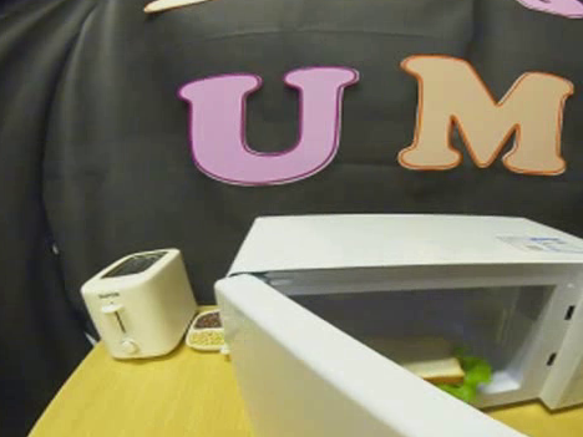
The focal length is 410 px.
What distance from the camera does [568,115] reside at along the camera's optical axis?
664mm

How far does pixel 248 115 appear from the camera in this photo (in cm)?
72.6

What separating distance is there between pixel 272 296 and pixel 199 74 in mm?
625

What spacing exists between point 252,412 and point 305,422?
5.44 inches

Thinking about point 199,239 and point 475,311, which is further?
point 199,239

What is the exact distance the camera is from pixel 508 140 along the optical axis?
0.690m

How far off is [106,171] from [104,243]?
0.551ft

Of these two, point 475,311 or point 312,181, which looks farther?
point 312,181

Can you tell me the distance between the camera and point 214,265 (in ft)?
2.642

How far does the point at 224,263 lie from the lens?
80.4 centimetres

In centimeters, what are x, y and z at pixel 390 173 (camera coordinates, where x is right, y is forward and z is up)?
(17.8, 72.3, 9.9)

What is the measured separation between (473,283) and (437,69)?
531 mm

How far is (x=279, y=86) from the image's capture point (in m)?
0.708

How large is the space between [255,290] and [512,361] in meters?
0.345

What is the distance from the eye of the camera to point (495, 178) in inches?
28.08

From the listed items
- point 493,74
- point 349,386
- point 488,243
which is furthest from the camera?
point 493,74

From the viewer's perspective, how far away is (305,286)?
30.8cm

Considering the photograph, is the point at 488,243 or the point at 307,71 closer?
the point at 488,243

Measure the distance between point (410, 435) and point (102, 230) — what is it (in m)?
0.795

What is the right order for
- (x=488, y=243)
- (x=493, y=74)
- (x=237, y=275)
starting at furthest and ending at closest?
(x=493, y=74) > (x=488, y=243) > (x=237, y=275)

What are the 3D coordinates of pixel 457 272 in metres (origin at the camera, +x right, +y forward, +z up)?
(0.140, 0.311, -0.048)

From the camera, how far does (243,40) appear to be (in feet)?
2.282

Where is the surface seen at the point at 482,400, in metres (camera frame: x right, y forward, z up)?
(0.215, 0.368, -0.231)
